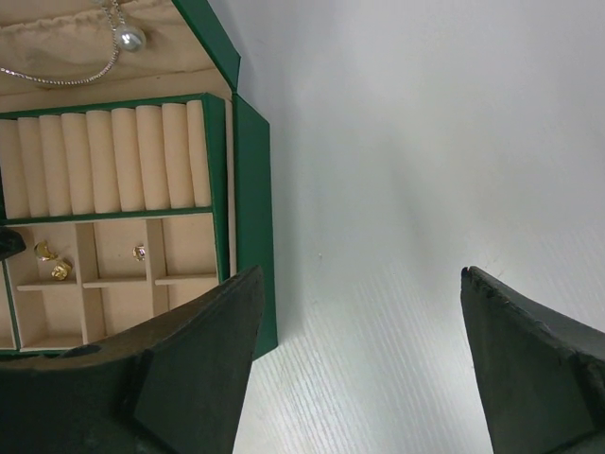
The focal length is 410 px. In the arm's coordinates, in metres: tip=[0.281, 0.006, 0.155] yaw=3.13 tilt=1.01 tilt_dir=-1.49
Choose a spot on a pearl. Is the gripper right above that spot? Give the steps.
Pearl: pixel (129, 38)
Where the gripper would land: (392, 274)
Error right in the picture ≈ -0.138 m
Error up in the picture ≈ 0.131 m
Picture right, in the arm's axes = (cos(yaw), sin(yaw)) = (cos(3.13), sin(3.13)) = (-1.000, 0.012)
Picture up, in the arm's axes = (-sin(yaw), cos(yaw)) = (-0.012, -1.000)
Move = error right × picture right + error up × picture up = -0.138 × (-1.000, 0.012) + 0.131 × (-0.012, -1.000) = (0.136, -0.133) m
Target = tip + move = (0.281, 0.006) + (0.136, -0.133) = (0.417, -0.127) m
Length of the move = √(0.136² + (-0.133)²) = 0.190 m
Lined up (within 0.02 m)? 0.190 ≥ 0.02, so no
